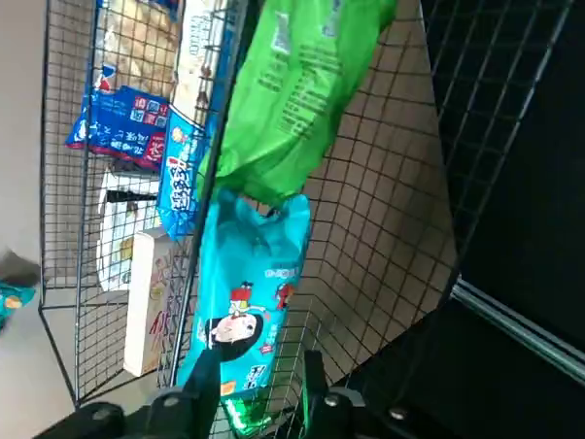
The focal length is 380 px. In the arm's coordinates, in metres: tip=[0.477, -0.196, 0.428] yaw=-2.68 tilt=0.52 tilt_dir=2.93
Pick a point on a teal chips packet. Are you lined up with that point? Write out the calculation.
Teal chips packet: at (240, 290)
Going straight down, the gripper lands at: (237, 319)
Error right in the picture: about 0.002 m
Error up in the picture: about 0.016 m
Picture right, in the arm's axes = (cos(yaw), sin(yaw)) = (cos(-2.68), sin(-2.68)) = (-0.895, -0.445)
Picture up, in the arm's axes = (-sin(yaw), cos(yaw)) = (0.445, -0.895)
Move = error right * picture right + error up * picture up = 0.002 * (-0.895, -0.445) + 0.016 * (0.445, -0.895) = (0.005, -0.015) m
New position = tip + move = (0.477, -0.196) + (0.005, -0.015) = (0.482, -0.211) m
Length of the move = sqrt(0.005^2 + (-0.015)^2) = 0.016 m
Lined up (within 0.02 m)? 0.016 < 0.02, so yes
